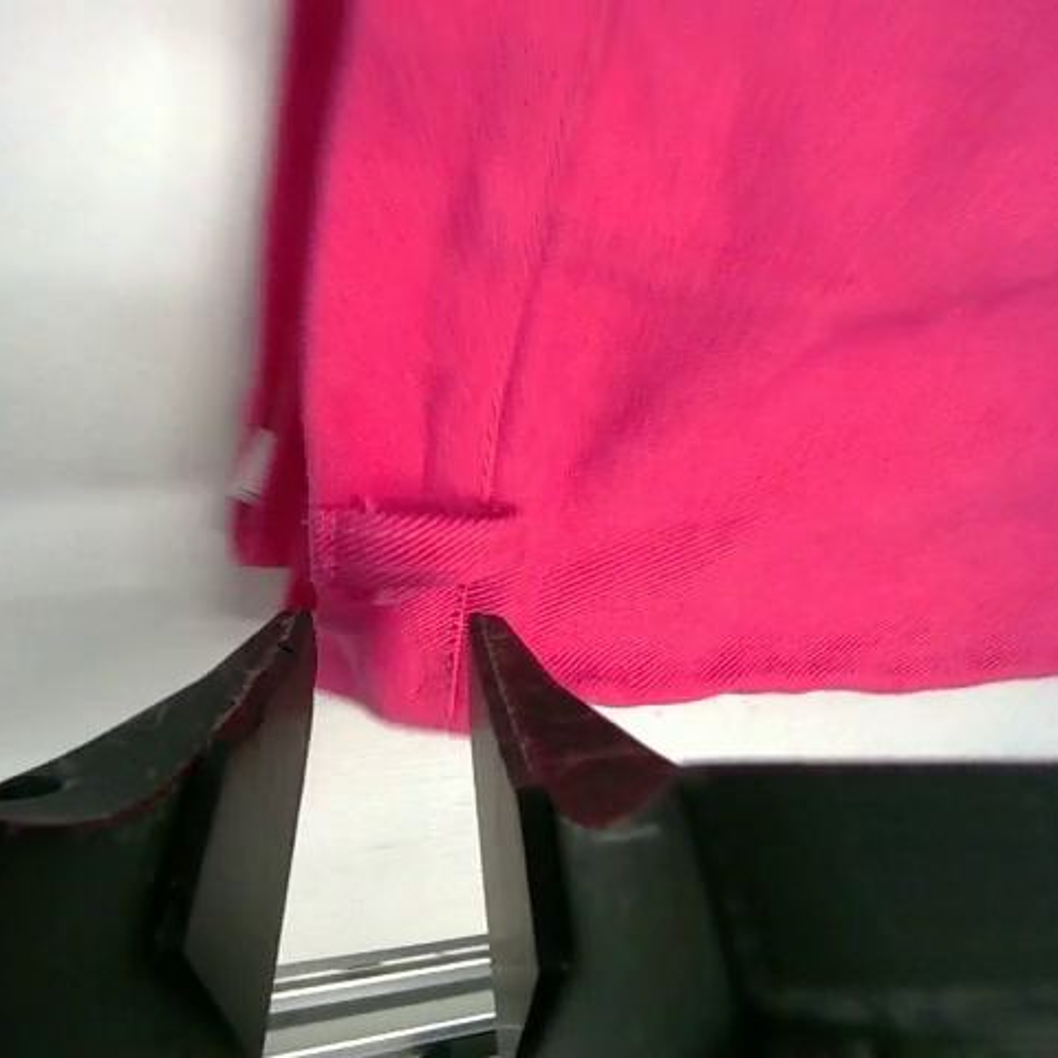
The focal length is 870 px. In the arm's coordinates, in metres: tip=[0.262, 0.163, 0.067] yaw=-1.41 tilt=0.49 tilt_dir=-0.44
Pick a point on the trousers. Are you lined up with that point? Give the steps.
Trousers: pixel (724, 331)
Spot straight below the gripper: (377, 610)
Error right in the picture ≈ 0.075 m
Error up in the picture ≈ 0.042 m
Picture right, in the arm's axes = (cos(yaw), sin(yaw)) = (cos(-1.41), sin(-1.41)) = (0.160, -0.987)
Picture up, in the arm's axes = (-sin(yaw), cos(yaw)) = (0.987, 0.160)
Move = error right × picture right + error up × picture up = 0.075 × (0.160, -0.987) + 0.042 × (0.987, 0.160) = (0.053, -0.067) m
Target = tip + move = (0.262, 0.163) + (0.053, -0.067) = (0.315, 0.096) m
Length of the move = √(0.053² + (-0.067)²) = 0.085 m
Lined up (within 0.02 m)? 0.085 ≥ 0.02, so no
